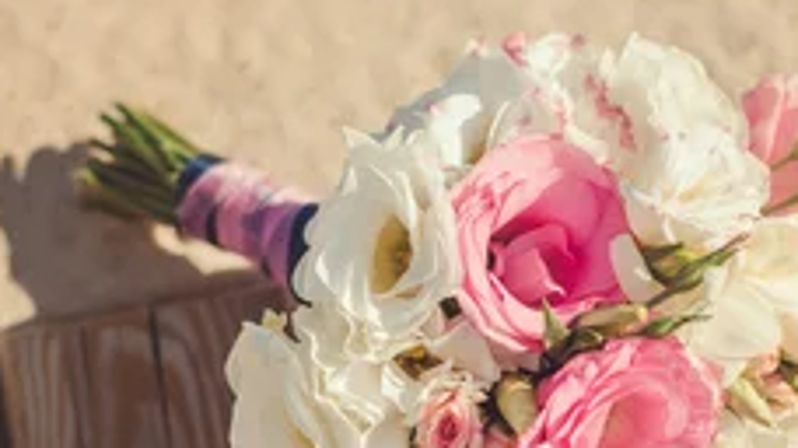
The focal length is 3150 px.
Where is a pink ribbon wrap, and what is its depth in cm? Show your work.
Pixel: (246, 215)
Edges: (190, 183), (302, 246)
Size in pixels = √((302 − 190)² + (246 − 183)²) = 129 px
Real size ≈ 4.5 cm
Depth = focal length × real size / size in pixels = 3150 × 4.5 / 129 = 109.9 cm
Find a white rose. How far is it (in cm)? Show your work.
Pixel: (383, 246)
Edges: (372, 355), (397, 134)
Size in pixels = √((397 − 372)² + (355 − 134)²) = 222 px
Real size ≈ 6.4 cm
Depth = focal length × real size / size in pixels = 3150 × 6.4 / 222 = 90.8 cm
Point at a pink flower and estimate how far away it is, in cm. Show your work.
Pixel: (537, 239)
Edges: (509, 351), (558, 141)
Size in pixels = √((558 − 509)² + (351 − 141)²) = 216 px
Real size ≈ 6.3 cm
Depth = focal length × real size / size in pixels = 3150 × 6.3 / 216 = 91.9 cm
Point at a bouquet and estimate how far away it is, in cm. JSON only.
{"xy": [565, 365], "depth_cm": 90.9}
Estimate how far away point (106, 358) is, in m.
1.112
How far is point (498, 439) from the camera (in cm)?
91.5
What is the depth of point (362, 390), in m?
0.911
